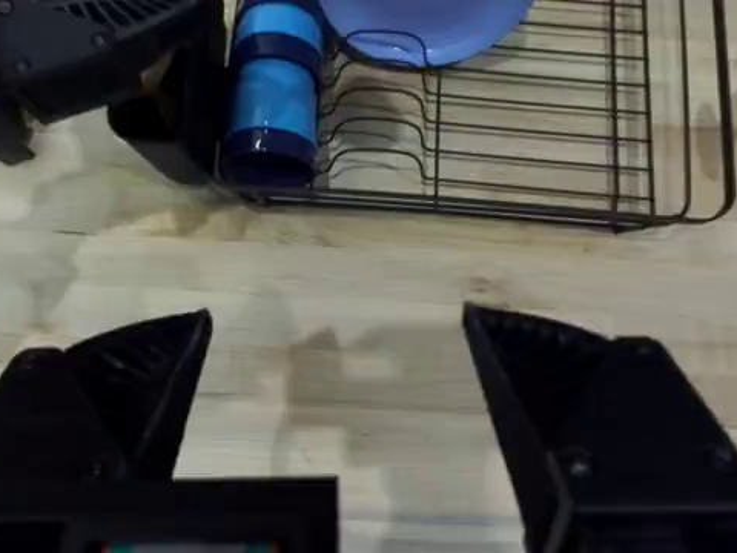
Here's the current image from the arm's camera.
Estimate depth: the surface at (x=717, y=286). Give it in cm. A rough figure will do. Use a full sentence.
The camera is separated from the surface at (x=717, y=286) by 52 centimetres.
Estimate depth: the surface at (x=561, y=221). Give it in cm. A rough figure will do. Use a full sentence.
The camera is separated from the surface at (x=561, y=221) by 51 centimetres.
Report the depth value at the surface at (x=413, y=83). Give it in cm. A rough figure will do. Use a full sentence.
In this image, the depth of the surface at (x=413, y=83) is roughly 53 centimetres.
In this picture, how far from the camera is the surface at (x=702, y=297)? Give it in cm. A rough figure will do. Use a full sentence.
The camera sees the surface at (x=702, y=297) at a depth of 51 centimetres.
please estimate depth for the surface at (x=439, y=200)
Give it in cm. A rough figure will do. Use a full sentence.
The camera depth at the surface at (x=439, y=200) is 48 centimetres.
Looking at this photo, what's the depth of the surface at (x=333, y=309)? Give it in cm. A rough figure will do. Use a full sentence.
The camera sees the surface at (x=333, y=309) at a depth of 48 centimetres.
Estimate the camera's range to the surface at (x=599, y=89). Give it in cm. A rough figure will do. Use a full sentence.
The surface at (x=599, y=89) lies at roughly 54 centimetres from the camera.
